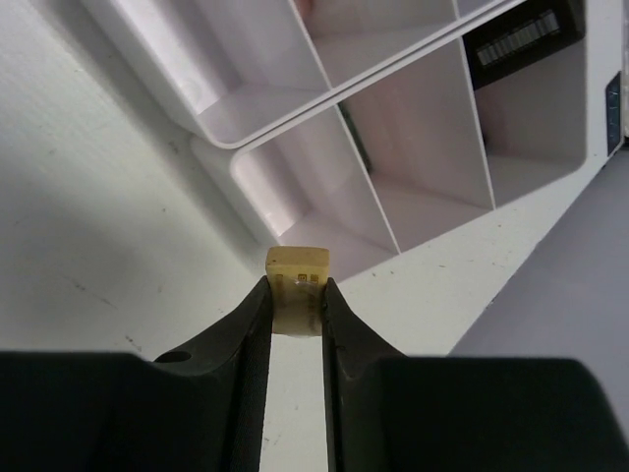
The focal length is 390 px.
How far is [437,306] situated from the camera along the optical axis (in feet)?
1.355

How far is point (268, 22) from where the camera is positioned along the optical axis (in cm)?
15.3

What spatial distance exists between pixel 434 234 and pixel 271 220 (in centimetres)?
10.9

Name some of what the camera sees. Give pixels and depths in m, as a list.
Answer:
- white bins (432,138): 0.202 m
- tan eraser (297,264): 0.129 m

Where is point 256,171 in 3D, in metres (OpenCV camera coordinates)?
(-0.037, -0.045, 0.245)

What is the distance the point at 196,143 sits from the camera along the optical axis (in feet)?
0.689

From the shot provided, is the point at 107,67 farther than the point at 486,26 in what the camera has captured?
Yes

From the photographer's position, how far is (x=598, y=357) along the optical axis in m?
0.431

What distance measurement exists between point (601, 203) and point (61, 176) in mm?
639

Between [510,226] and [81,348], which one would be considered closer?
[81,348]

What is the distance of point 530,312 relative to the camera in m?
0.495

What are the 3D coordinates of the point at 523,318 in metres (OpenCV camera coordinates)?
(0.271, 0.099, 0.496)

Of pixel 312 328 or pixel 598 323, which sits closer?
pixel 312 328

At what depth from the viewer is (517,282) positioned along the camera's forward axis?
526 millimetres

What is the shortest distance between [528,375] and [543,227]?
52.2 cm

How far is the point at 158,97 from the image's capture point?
19.3cm

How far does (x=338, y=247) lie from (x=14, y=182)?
170 mm

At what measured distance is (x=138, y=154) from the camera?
8.16 inches
